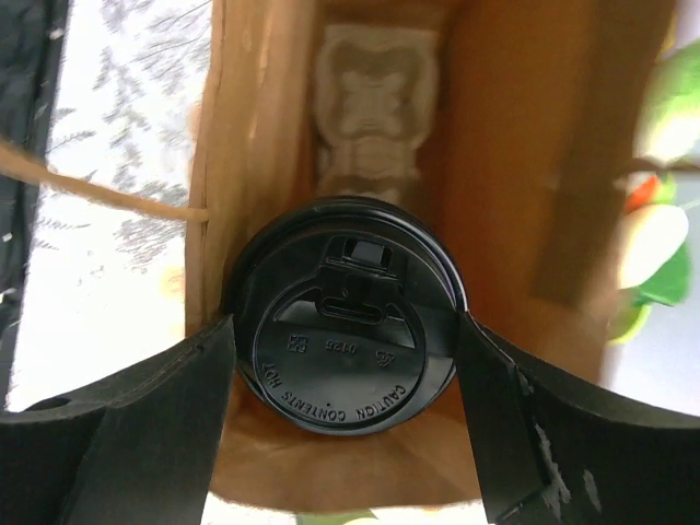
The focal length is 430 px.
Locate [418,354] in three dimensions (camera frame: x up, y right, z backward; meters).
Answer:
(-0.030, 0.023, -0.147)

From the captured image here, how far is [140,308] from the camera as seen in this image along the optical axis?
372 mm

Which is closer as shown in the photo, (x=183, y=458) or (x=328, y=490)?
(x=183, y=458)

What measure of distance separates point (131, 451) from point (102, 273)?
0.33m

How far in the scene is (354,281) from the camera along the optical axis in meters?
0.14

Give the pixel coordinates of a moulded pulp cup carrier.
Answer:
[372, 98]

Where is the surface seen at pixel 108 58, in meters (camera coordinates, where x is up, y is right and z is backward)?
(0.164, -0.189, -0.333)

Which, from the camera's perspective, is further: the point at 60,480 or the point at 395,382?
the point at 395,382

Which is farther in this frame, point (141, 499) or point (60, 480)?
point (141, 499)

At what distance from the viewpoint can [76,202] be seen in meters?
0.34

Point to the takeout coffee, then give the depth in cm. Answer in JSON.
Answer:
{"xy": [346, 351], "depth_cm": 14.6}

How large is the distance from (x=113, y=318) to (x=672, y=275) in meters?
0.59

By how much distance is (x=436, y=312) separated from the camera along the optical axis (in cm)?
14.3

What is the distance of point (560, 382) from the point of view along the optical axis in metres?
0.09

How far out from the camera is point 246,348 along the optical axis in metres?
0.14

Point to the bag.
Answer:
(492, 163)

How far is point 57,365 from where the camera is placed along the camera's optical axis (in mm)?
351

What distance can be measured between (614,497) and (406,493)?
0.11m

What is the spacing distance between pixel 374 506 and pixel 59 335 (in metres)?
0.32

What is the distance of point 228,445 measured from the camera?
158 mm
